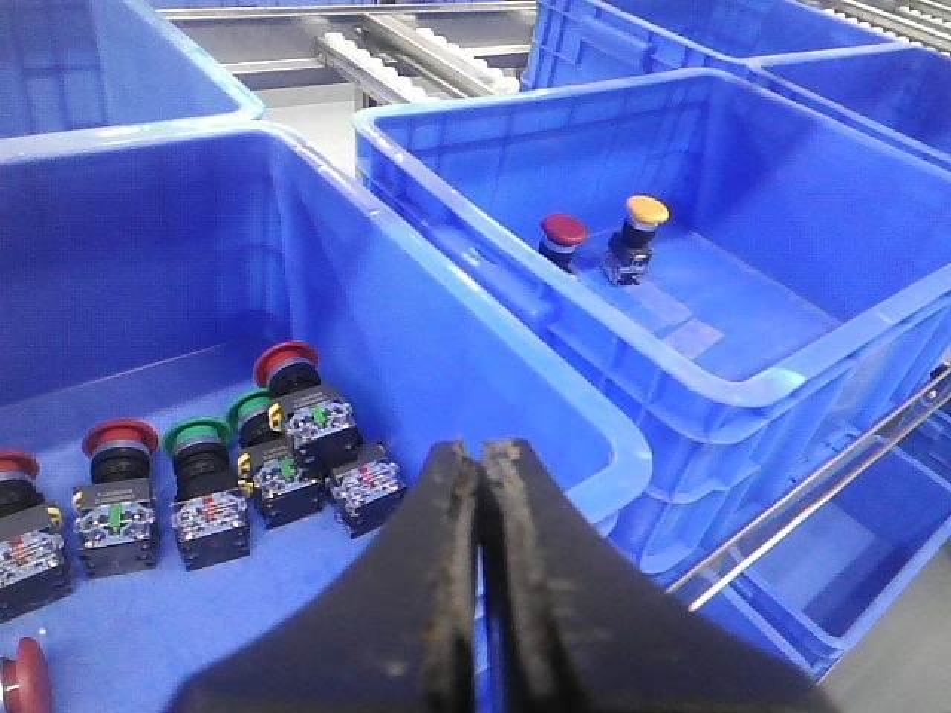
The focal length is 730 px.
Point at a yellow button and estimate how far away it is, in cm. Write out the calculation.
Location: (645, 208)
Edge pixels: (628, 203), (668, 217)
Apparent size = √((668 − 628)² + (217 − 203)²) = 42 px
Physical size ≈ 3.7 cm
Distance = focal length × physical size / apparent size = 730 × 3.7 / 42 = 64.3 cm
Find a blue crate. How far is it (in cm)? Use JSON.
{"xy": [734, 389], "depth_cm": 32.0}
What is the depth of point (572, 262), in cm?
67.8
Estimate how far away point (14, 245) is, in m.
0.39
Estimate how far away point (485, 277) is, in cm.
39.5
